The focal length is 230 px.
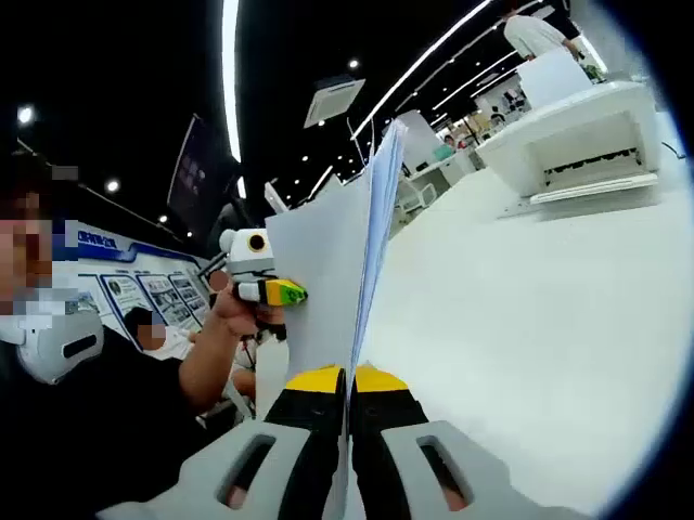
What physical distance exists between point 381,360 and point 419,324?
69 millimetres

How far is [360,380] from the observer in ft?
0.30

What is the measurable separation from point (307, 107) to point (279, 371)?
11.298ft

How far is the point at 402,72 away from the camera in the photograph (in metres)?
3.04

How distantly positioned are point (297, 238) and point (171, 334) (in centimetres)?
141.4

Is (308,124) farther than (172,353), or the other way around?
(308,124)

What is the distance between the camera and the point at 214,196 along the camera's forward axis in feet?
2.64

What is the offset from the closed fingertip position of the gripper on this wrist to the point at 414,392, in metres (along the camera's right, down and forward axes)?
(0.055, 0.069, 0.060)

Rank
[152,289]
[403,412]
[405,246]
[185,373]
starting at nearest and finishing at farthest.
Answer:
[403,412] → [185,373] → [405,246] → [152,289]

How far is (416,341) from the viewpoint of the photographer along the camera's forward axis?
0.26m

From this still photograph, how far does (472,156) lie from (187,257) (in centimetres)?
618.6

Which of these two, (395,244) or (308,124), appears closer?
(395,244)

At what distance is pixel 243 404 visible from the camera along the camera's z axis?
0.80m

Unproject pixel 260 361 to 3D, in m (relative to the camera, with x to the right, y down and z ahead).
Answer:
(-0.218, 0.252, 0.519)

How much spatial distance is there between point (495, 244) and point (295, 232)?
313 mm

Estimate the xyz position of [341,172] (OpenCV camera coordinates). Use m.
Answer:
(-0.124, -2.287, 5.446)

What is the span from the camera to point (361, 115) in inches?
174.45

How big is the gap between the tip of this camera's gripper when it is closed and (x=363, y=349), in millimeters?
198

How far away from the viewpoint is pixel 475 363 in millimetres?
170

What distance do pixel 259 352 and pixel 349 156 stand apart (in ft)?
18.37

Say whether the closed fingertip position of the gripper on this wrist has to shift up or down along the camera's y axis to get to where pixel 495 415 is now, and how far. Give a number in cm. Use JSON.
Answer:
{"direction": "down", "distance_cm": 5.6}

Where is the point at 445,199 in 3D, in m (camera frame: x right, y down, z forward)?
(0.391, -0.251, 0.817)

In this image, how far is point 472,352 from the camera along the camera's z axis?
0.18m

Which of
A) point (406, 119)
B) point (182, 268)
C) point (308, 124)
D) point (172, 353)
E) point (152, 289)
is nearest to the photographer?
point (172, 353)

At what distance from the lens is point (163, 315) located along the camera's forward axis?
200.2 centimetres

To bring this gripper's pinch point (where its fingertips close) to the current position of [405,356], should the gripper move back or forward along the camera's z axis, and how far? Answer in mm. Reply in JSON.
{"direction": "forward", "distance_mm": 116}

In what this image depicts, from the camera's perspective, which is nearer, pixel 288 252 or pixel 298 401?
pixel 298 401
